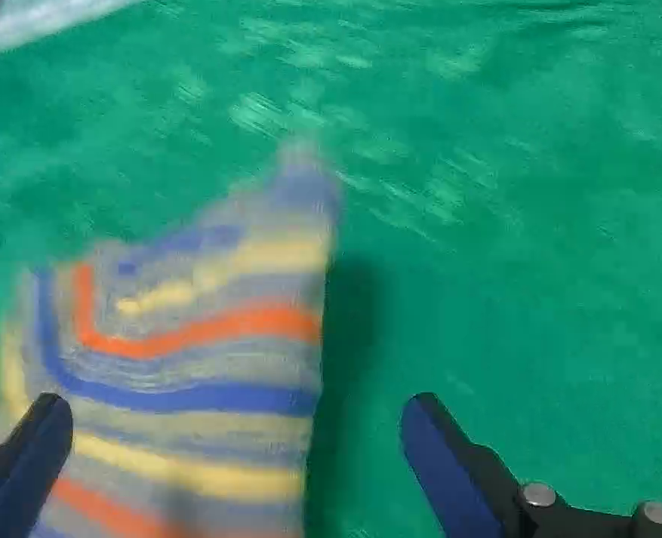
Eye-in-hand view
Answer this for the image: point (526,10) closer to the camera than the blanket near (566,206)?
No.
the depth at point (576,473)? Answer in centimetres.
Approx. 17.0 centimetres.
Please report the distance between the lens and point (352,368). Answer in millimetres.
Approx. 216 millimetres.
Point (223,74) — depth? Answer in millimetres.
Approx. 445 millimetres.
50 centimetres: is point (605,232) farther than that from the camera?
No.
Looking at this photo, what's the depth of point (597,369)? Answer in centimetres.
Approx. 19.6 centimetres.
